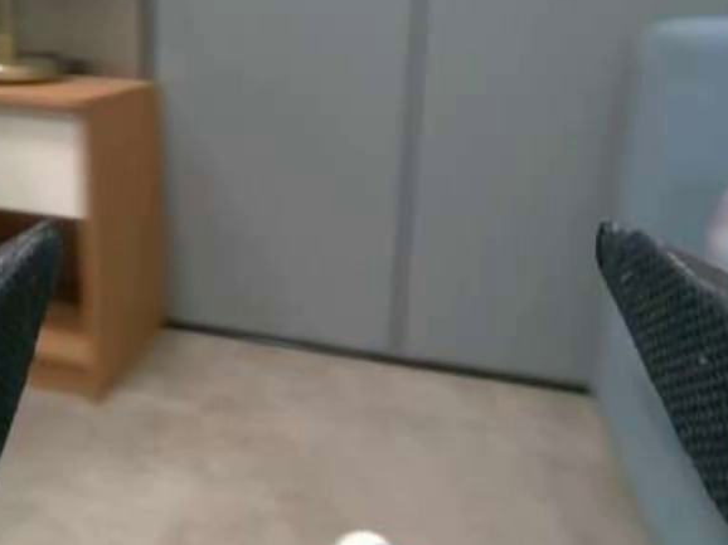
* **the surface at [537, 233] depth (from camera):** 1.3 m
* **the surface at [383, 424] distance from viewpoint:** 1.2 m
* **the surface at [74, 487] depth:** 0.9 m
